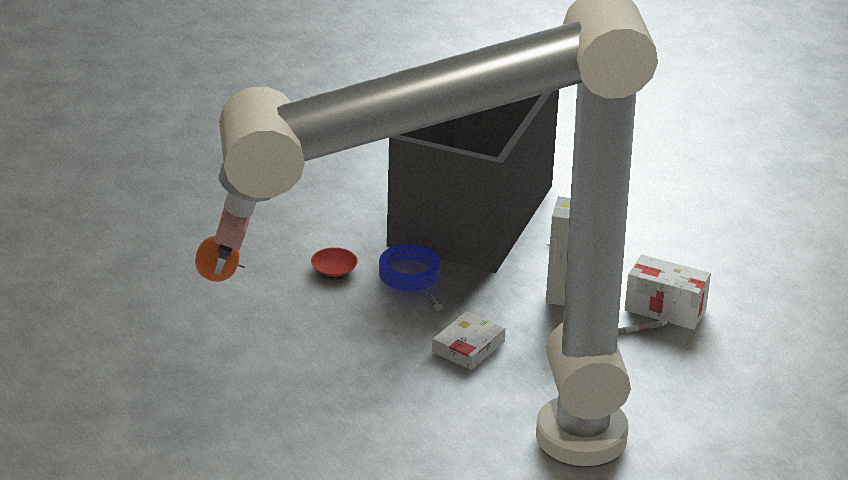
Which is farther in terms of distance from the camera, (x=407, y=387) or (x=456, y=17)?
(x=456, y=17)

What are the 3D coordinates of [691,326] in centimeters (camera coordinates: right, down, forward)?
(43.8, 14.1, 342.3)

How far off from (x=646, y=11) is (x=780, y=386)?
1.259m

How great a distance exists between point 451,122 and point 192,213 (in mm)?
490

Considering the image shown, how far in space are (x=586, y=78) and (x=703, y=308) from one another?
31.54 inches

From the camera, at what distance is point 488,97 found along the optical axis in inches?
109.11

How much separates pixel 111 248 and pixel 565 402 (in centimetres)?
92.3

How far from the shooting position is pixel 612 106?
2811 millimetres

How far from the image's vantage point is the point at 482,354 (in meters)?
3.330

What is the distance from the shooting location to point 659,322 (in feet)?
11.227

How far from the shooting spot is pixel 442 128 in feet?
12.147

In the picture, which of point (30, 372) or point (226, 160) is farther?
point (30, 372)

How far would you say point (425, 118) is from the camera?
277.5 centimetres

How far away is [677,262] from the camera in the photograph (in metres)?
3.585

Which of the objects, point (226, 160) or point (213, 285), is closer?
point (226, 160)

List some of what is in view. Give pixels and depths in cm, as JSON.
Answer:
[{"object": "bowl", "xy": [334, 261], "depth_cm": 355.1}, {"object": "box", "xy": [667, 291], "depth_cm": 340.7}]

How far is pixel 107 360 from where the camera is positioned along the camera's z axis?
130.41 inches

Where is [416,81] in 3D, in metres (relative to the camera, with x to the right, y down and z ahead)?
(-0.010, -0.209, 2.765)
